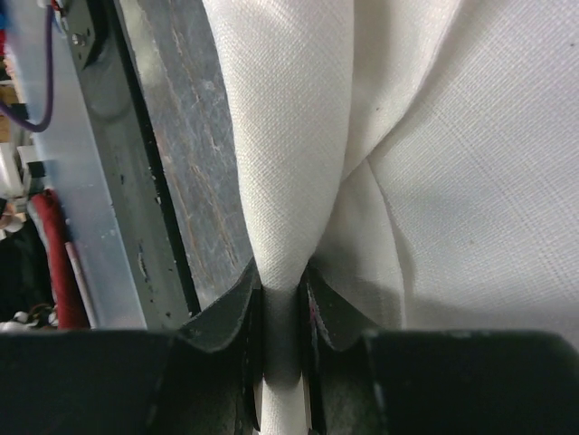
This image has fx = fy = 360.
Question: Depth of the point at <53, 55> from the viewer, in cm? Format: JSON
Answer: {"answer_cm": 40.2}

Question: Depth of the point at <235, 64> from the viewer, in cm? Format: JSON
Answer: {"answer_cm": 10.1}

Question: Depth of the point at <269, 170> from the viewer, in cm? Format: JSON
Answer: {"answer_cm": 10.2}

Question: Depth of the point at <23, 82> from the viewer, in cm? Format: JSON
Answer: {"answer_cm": 60.0}

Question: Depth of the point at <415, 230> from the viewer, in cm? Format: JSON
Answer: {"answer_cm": 10.9}

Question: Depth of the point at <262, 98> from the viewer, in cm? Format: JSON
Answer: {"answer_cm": 9.9}

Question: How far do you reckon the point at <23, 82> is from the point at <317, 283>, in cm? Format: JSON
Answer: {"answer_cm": 71.8}

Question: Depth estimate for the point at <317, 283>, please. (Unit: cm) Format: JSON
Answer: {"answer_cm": 11.4}

